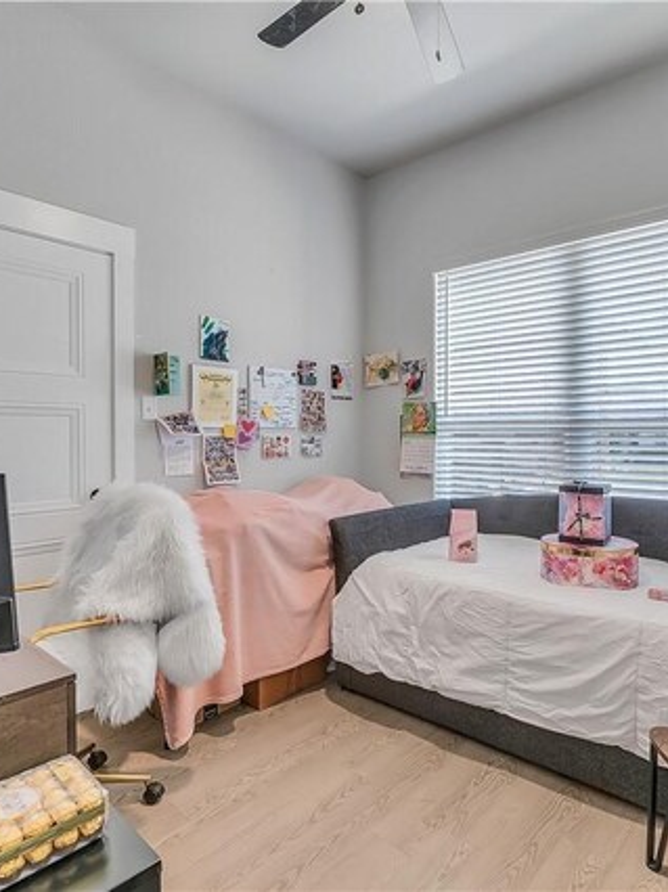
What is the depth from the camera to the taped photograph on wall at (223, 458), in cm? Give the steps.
Edge pixels: (220, 435), (220, 486)
True size parallel to the image plane ≈ 26.1 cm
Apparent size = 486 − 435 = 51 px
Focal length ≈ 530 px
Distance = focal length × true size / apparent size = 530 × 26.1 / 51 = 271.2 cm
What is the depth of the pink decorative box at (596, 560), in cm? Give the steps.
Edge pixels: (540, 560), (639, 564)
True size parallel to the image plane ≈ 36.9 cm
Apparent size = √((639 − 540)² + (564 − 560)²) = 99 px
Distance = focal length × true size / apparent size = 530 × 36.9 / 99 = 197.5 cm
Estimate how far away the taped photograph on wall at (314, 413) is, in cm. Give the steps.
Edge pixels: (313, 388), (313, 433)
True size parallel to the image plane ≈ 27.4 cm
Apparent size = 433 − 388 = 45 px
Distance = focal length × true size / apparent size = 530 × 27.4 / 45 = 322.7 cm
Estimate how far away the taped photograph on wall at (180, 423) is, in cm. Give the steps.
Edge pixels: (156, 423), (196, 423)
True size parallel to the image plane ≈ 19.0 cm
Apparent size = 196 − 156 = 40 px
Distance = focal length × true size / apparent size = 530 × 19.0 / 40 = 251.8 cm
